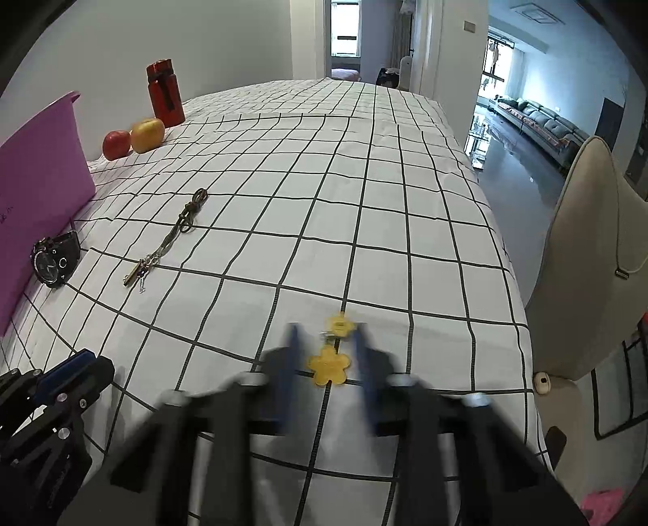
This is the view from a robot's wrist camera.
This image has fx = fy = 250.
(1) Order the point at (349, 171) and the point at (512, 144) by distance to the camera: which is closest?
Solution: The closer one is the point at (349, 171).
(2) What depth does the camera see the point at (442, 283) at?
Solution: Around 15.0 cm.
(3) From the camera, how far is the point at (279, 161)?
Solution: 25.4 cm or so.
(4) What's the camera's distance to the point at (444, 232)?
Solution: The point at (444, 232) sits about 18.1 cm away.
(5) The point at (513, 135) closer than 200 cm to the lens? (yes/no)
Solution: no
